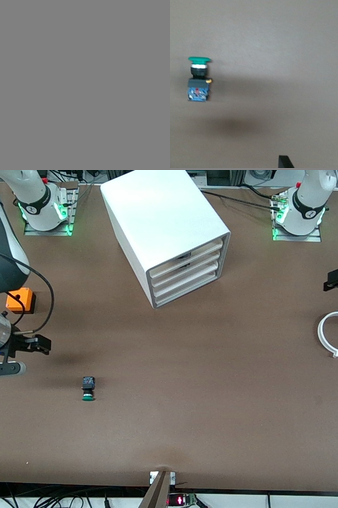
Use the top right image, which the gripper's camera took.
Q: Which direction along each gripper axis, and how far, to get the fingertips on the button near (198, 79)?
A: Left by 2 in, up by 2 in, forward by 7 in.
